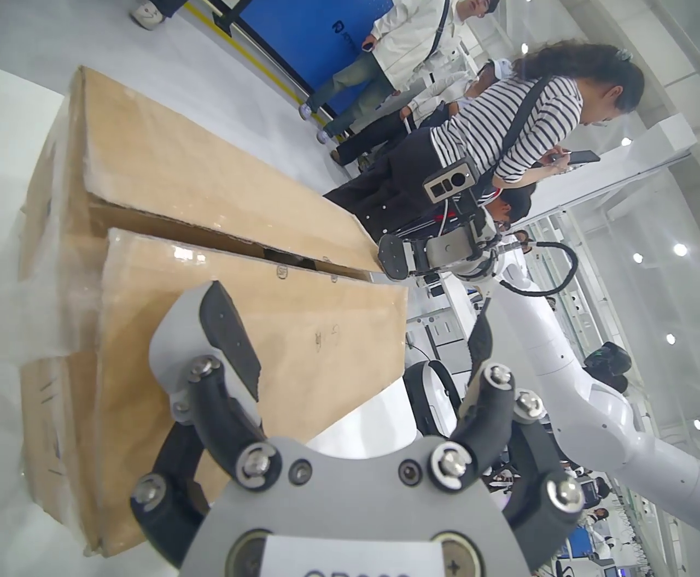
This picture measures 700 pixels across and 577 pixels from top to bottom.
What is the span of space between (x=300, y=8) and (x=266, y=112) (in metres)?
0.763

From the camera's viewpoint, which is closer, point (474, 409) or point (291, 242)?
point (474, 409)

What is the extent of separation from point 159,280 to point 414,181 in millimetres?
961

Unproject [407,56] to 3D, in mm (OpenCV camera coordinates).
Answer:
(394, -1829, 1962)

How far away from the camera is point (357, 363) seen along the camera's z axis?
249 mm

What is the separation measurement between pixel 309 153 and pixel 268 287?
2281 millimetres

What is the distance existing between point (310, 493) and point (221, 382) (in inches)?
1.53

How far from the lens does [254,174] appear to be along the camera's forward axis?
0.703ft

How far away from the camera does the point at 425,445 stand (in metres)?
0.060

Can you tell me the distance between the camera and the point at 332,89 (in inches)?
85.79

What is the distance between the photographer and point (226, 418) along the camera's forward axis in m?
0.066

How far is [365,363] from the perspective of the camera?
0.262 meters

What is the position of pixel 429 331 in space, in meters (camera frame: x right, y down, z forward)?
(0.859, 0.497, 3.062)

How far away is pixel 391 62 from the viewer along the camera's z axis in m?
1.985

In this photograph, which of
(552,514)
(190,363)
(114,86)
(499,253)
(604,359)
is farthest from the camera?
(604,359)

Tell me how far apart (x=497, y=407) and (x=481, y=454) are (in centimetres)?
1.6

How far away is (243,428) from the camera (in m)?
0.066

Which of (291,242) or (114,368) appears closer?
(114,368)

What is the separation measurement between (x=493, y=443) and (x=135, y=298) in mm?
129

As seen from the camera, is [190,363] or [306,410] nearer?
[190,363]

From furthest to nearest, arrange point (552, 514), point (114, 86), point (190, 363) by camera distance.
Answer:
point (114, 86)
point (190, 363)
point (552, 514)

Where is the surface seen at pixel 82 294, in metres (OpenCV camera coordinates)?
(-0.107, 0.002, 0.096)

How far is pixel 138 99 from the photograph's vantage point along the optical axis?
14.6cm
